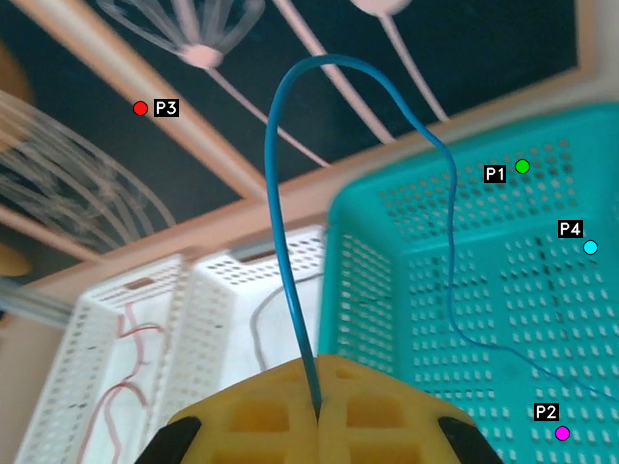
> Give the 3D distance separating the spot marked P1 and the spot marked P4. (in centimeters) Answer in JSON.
{"result_cm": 9.4}
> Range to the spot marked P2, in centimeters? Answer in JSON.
{"result_cm": 28.4}
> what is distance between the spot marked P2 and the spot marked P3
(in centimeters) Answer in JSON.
{"result_cm": 44.9}
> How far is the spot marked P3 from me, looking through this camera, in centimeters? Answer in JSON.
{"result_cm": 36.2}
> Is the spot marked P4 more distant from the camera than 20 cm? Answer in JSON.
{"result": true}
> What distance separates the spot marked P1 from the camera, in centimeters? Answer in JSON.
{"result_cm": 33.1}
